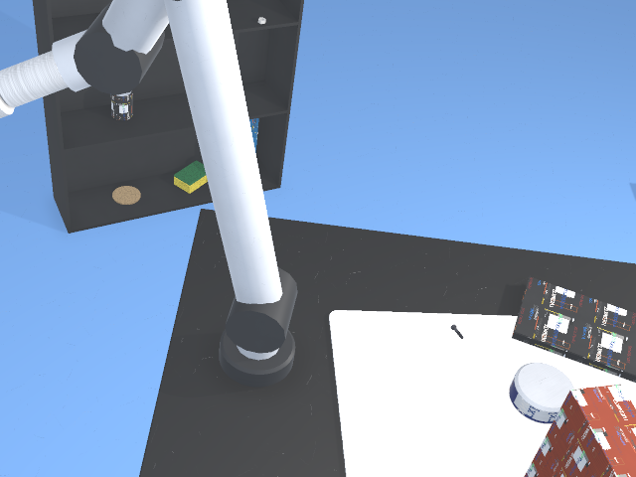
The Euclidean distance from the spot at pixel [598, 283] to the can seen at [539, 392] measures 1.0 ft.
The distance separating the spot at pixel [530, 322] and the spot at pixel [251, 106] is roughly 5.1 ft.
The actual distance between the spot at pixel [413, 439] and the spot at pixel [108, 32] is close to 2.1 ft.
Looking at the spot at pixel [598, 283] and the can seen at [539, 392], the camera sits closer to the can seen at [539, 392].
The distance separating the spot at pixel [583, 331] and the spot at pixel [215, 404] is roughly 1.9 ft.
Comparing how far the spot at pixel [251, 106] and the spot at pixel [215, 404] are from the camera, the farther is the spot at pixel [251, 106].
